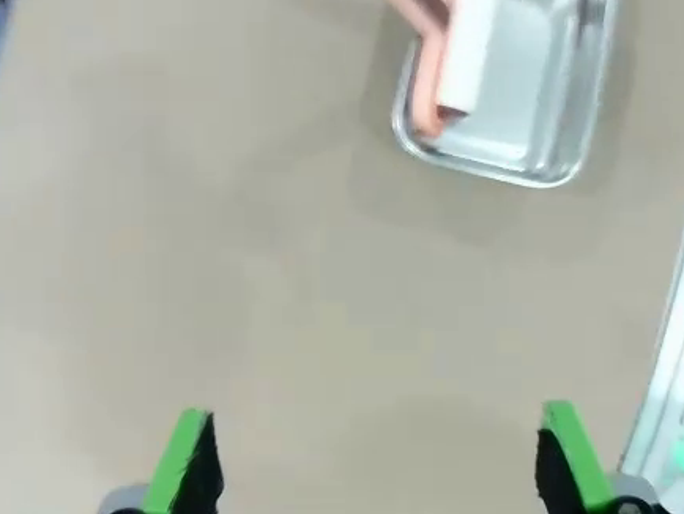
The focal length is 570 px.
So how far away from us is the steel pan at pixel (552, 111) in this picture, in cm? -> 39.5 centimeters from the camera.
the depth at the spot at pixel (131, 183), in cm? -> Approximately 42.3 centimeters.
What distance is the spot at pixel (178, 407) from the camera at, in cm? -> Around 43.6 centimeters.
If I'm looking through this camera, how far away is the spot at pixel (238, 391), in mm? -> Depth: 431 millimeters.
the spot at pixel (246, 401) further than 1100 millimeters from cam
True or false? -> false
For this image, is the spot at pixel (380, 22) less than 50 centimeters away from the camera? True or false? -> true
